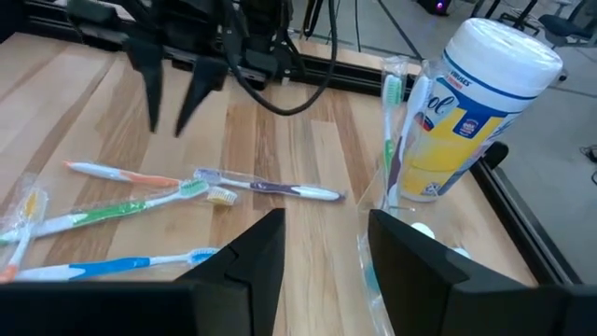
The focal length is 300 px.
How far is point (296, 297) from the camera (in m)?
0.291
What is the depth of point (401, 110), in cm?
30.3
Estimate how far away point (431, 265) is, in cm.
6.4
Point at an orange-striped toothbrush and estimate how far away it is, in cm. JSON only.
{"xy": [32, 213], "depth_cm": 27.4}
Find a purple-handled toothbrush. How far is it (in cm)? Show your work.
Location: (305, 191)
Endpoints: (194, 173), (343, 198)
Apparent size = √((343 - 194)² + (198 - 173)²) = 151 px
Physical size ≈ 18.3 cm
Distance from the camera = focal length × physical size / apparent size = 300 × 18.3 / 151 = 36.4 cm
